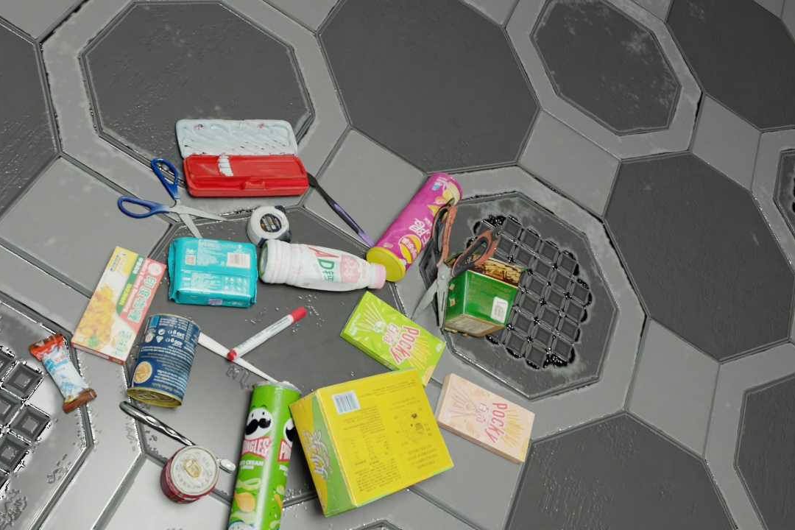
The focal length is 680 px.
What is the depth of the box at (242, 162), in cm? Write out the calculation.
Edge pixels: (183, 169), (305, 170)
Actual size ≈ 20.1 cm
Apparent size = √((305 − 183)² + (170 − 169)²) = 122 px
Depth = focal length × actual size ÷ apparent size = 680 × 20.1 ÷ 122 = 112.0 cm
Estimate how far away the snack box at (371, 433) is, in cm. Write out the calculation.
Edge pixels: (305, 458), (434, 416)
Actual size ≈ 18.9 cm
Apparent size = √((434 − 305)² + (458 − 416)²) = 136 px
Depth = focal length × actual size ÷ apparent size = 680 × 18.9 ÷ 136 = 94.5 cm
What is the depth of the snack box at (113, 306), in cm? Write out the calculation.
Edge pixels: (139, 255), (96, 355)
Actual size ≈ 15.4 cm
Apparent size = √((139 − 96)² + (355 − 255)²) = 109 px
Depth = focal length × actual size ÷ apparent size = 680 × 15.4 ÷ 109 = 96.1 cm
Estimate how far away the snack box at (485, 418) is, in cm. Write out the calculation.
Edge pixels: (439, 396), (529, 441)
Actual size ≈ 15.9 cm
Apparent size = √((529 − 439)² + (441 − 396)²) = 101 px
Depth = focal length × actual size ÷ apparent size = 680 × 15.9 ÷ 101 = 107.0 cm
